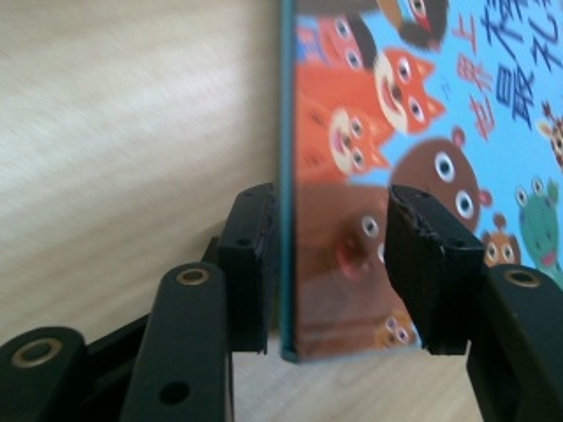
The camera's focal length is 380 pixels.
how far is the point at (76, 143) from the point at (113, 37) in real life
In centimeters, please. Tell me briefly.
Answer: Somewhere around 3.2 cm.
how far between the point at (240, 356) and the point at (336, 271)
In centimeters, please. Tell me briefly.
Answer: Roughly 3.9 cm in a straight line.
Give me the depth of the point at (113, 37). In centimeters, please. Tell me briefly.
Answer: Depth: 10.6 cm.
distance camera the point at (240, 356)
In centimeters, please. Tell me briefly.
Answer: Looks like 11.2 cm.
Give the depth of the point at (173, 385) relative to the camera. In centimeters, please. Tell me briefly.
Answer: 5.0 cm or so.
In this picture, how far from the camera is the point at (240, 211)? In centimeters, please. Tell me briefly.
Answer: Depth: 8.6 cm.
